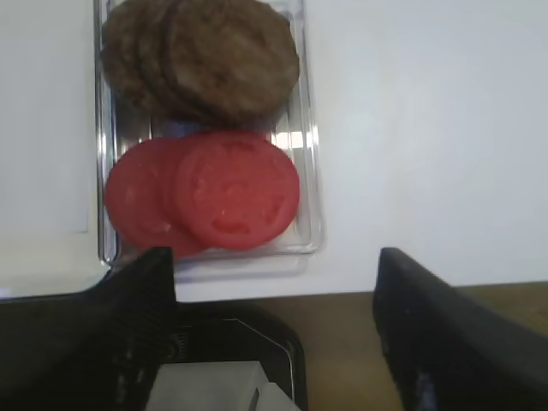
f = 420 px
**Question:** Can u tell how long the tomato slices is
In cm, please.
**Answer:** 11.9 cm

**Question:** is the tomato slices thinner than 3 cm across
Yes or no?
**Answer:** no

